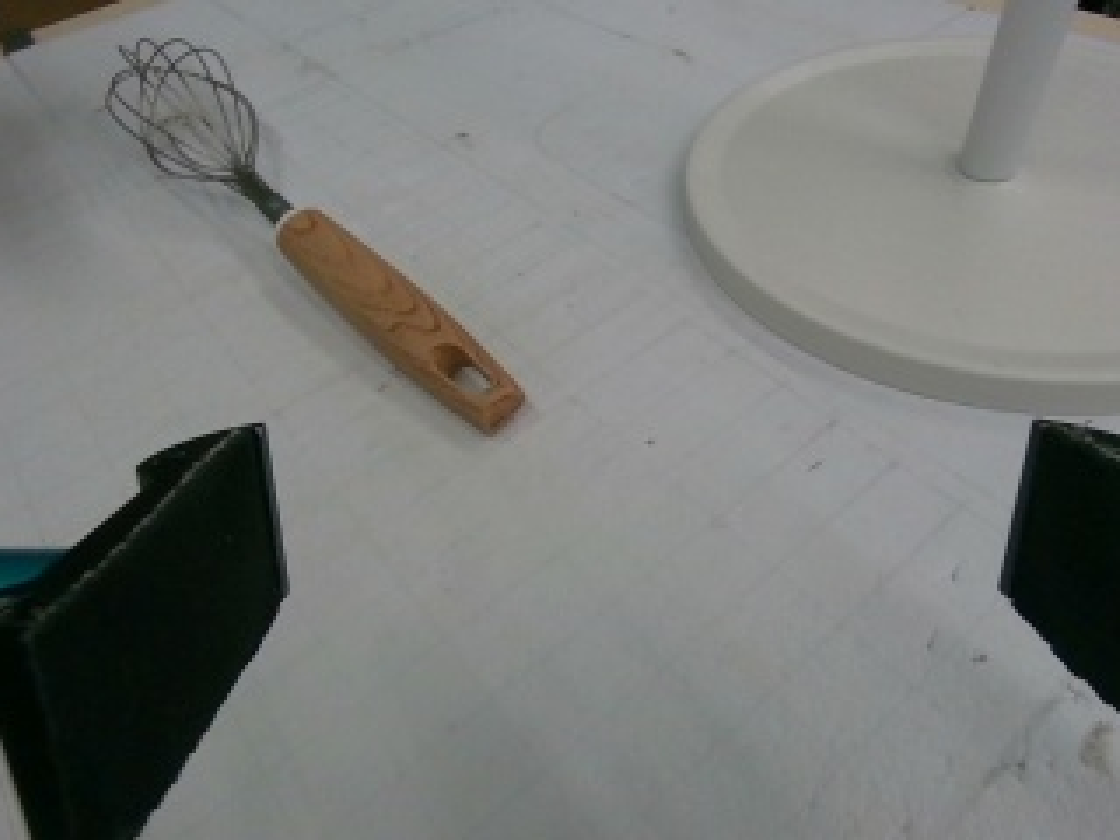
Determine the physical width of the wooden handle at column 362, row 285. Report lengths in centimeters. A rough figure will do. 2 cm
Which is nearer to us in this shot, the whisk at column 176, row 103 or the wooden handle at column 362, row 285? the wooden handle
Tell me how far it is between the wooden handle at column 362, row 285 and the whisk at column 176, row 103. Report lengths in centimeters. A rough figure will do. 24 cm
